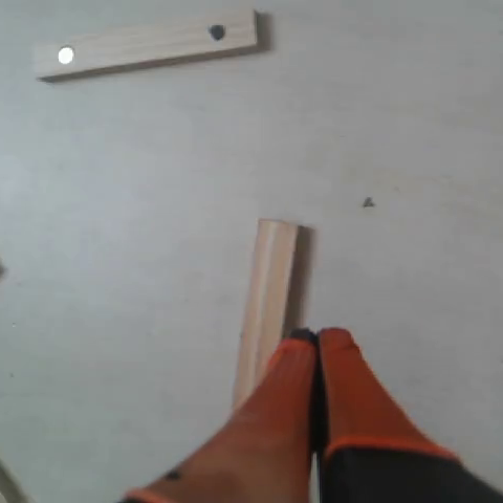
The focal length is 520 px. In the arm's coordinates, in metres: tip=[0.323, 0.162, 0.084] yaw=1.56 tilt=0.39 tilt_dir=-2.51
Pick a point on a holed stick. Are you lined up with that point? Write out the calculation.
Holed stick: at (146, 46)
Going straight down, the gripper lands at: (371, 296)
Gap right in the picture ≈ -0.108 m
Gap up in the picture ≈ 0.108 m
Picture right, in the arm's axes = (cos(yaw), sin(yaw)) = (cos(1.56), sin(1.56)) = (0.011, 1.000)
Picture up, in the arm's axes = (-sin(yaw), cos(yaw)) = (-1.000, 0.011)
Move = gap right × picture right + gap up × picture up = -0.108 × (0.011, 1.000) + 0.108 × (-1.000, 0.011) = (-0.109, -0.107) m
Target = tip + move = (0.323, 0.162) + (-0.109, -0.107) = (0.214, 0.055) m
Length of the move = √((-0.109)² + (-0.107)²) = 0.153 m
Lined up (within 0.02 m)? 0.153 ≥ 0.02, so no
